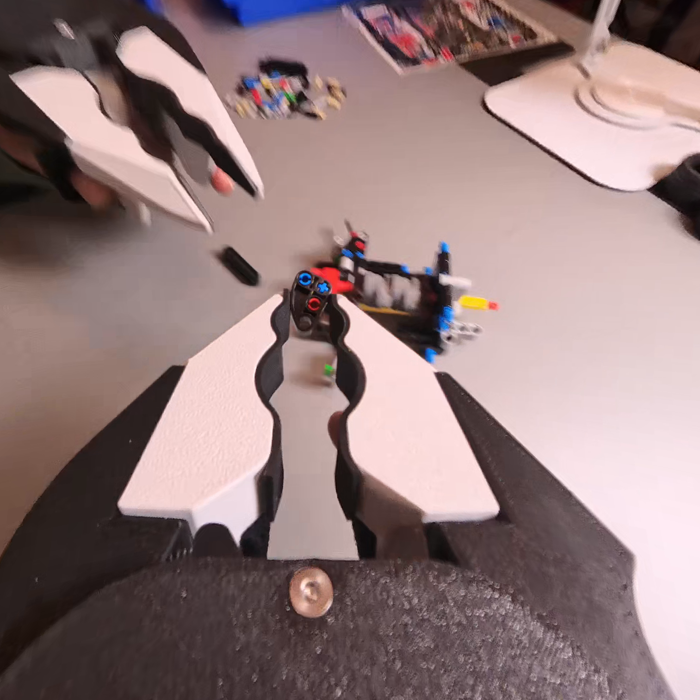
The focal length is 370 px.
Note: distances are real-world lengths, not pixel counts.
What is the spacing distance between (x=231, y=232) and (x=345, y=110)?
0.185 meters

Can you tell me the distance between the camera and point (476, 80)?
388 mm

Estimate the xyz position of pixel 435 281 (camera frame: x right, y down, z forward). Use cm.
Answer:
(4.8, -4.1, 22.4)

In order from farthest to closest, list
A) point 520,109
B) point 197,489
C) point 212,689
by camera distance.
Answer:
point 520,109 > point 197,489 > point 212,689

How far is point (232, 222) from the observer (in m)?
0.273

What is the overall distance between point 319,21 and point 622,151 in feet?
1.217

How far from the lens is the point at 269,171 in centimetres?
30.3

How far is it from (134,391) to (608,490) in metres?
0.259

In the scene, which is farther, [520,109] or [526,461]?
[520,109]

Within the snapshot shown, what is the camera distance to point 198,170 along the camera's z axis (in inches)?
7.74

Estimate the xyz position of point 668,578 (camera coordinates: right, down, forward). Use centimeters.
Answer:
(14.2, 10.3, 19.2)

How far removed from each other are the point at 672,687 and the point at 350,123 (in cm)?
40.9

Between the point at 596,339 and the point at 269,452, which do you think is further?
the point at 596,339

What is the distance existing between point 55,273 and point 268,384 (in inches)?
9.56

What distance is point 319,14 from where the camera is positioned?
44.8 cm

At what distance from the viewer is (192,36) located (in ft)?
1.334

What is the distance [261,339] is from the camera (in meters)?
0.103

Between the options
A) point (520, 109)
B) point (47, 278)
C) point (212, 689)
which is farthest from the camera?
point (520, 109)

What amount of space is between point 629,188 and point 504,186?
0.310ft

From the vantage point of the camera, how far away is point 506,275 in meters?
0.269

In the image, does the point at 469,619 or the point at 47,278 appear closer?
the point at 469,619

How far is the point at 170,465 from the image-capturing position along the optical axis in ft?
0.223

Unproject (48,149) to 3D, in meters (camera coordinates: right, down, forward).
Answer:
(-0.136, -0.090, 0.149)
